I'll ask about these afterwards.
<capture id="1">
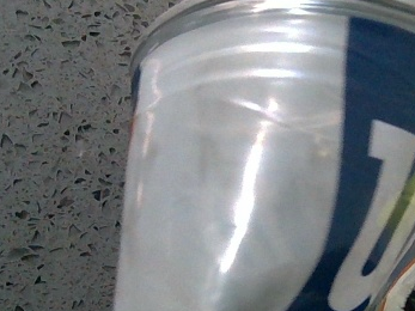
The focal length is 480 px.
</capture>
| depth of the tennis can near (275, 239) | 0.068 m |
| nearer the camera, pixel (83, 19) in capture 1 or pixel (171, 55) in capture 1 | Pixel (171, 55) in capture 1 |
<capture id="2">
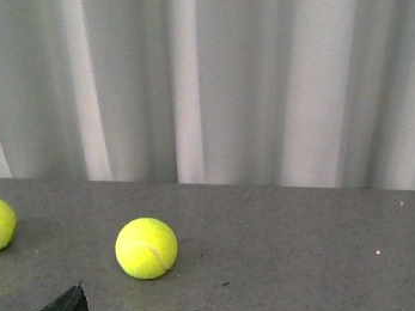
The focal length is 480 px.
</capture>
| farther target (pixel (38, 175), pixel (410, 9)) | Pixel (38, 175) |
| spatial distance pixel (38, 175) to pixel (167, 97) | 0.253 m |
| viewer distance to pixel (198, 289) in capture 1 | 0.068 m |
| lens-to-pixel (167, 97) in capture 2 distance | 0.713 m |
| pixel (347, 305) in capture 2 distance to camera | 0.486 m |
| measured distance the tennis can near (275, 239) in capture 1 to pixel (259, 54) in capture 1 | 0.029 m |
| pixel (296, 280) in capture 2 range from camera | 0.524 m |
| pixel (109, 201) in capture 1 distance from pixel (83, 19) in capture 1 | 0.049 m |
